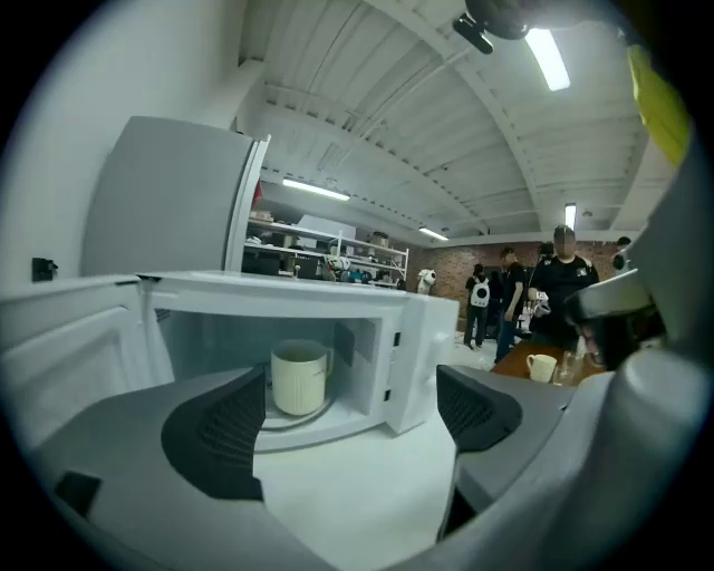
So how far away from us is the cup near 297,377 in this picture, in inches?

Roughly 8.5 in.

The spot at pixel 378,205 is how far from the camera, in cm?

394.8 cm.

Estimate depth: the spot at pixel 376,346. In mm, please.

That's 240 mm.

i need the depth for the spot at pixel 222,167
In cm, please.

I'd estimate 38.0 cm.

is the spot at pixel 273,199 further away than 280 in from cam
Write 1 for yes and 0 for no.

0

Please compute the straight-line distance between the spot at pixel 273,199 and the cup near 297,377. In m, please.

It comes to 3.862 m.

